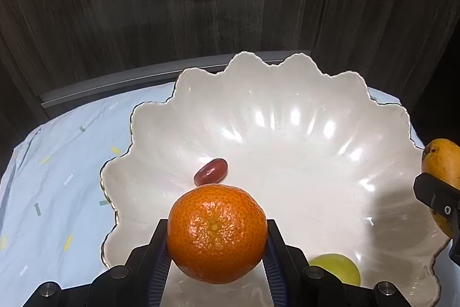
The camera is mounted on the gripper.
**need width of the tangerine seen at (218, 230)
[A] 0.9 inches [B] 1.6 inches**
[B] 1.6 inches

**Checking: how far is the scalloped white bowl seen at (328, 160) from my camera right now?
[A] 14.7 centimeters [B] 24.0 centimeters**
[B] 24.0 centimeters

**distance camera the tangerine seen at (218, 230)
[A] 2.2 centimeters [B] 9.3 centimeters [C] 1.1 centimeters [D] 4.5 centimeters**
[B] 9.3 centimeters

